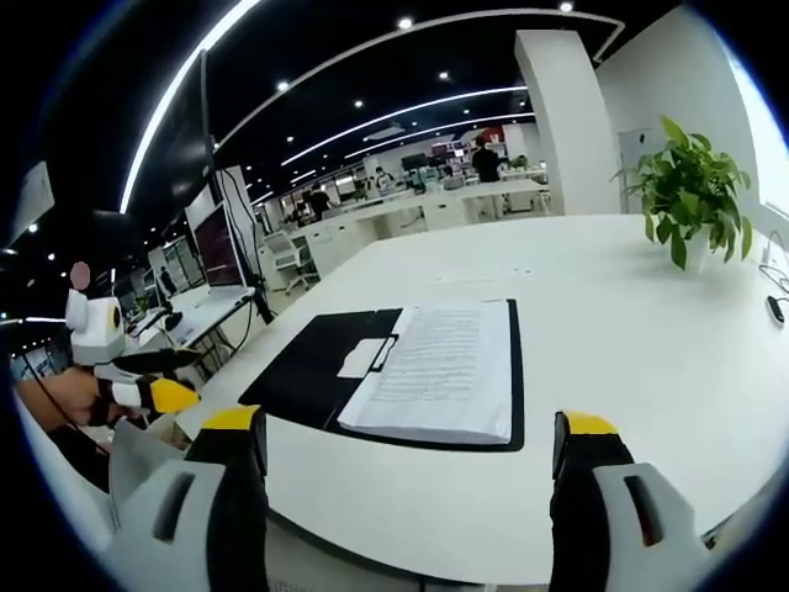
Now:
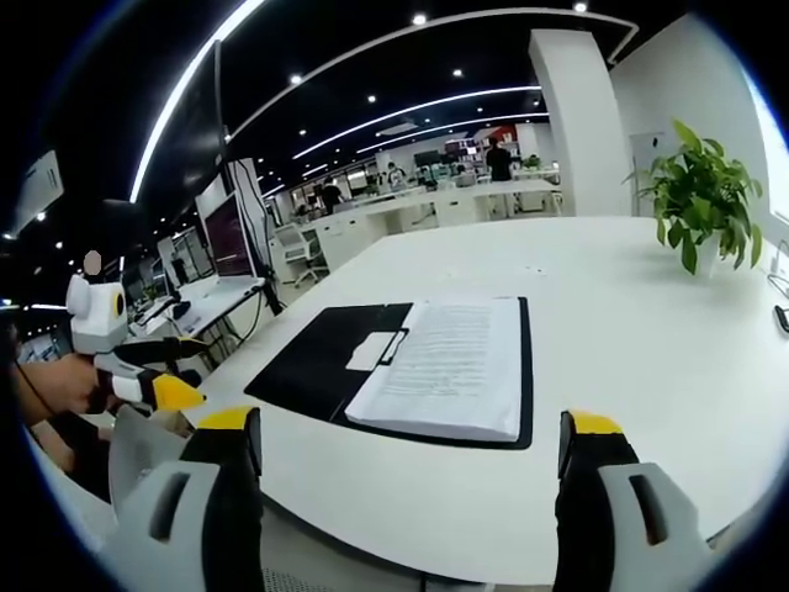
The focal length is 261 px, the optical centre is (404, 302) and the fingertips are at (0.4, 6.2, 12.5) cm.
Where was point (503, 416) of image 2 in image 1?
[494, 419]
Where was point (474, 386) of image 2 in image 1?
[464, 390]
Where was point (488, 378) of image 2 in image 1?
[478, 381]
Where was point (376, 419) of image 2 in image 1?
[369, 426]
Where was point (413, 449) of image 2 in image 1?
[407, 454]
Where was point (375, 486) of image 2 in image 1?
[371, 492]
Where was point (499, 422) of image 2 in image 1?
[491, 425]
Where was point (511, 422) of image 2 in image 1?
[502, 425]
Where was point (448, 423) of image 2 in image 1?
[440, 428]
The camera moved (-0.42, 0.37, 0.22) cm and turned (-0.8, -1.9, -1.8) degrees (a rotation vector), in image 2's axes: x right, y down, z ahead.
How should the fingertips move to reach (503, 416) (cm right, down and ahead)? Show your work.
Same point in image 1: (494, 419)
Lens distortion: too large to triangulate
Estimated depth ≈ 24.8 cm
Right of the camera ≈ 10.6 cm
Down from the camera ≈ 12.2 cm
From the fingertips = (right, down, depth) − fingertips = (10.6, 12.2, 24.8) − (0.4, 6.2, 12.5) = (10.2, 6.0, 12.3) cm
If I closed now, would that point be between the fingertips? no
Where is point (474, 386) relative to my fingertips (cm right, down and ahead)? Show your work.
Same point in image 1: (464, 390)
Lens distortion: small
Without the rotation = (464, 390) rotated by (0.8, 1.9, 1.8) degrees = (470, 389)
Parallax in x = 470 − 474 = -4 px, too small to triangulate
Estimated depth ≈ 29.9 cm
Right of the camera ≈ 8.4 cm
Down from the camera ≈ 10.2 cm
From the fingertips = (right, down, depth) − fingertips = (8.4, 10.2, 29.9) − (0.4, 6.2, 12.5) = (8.0, 4.0, 17.4) cm
If I closed now, would that point be between the fingertips? no
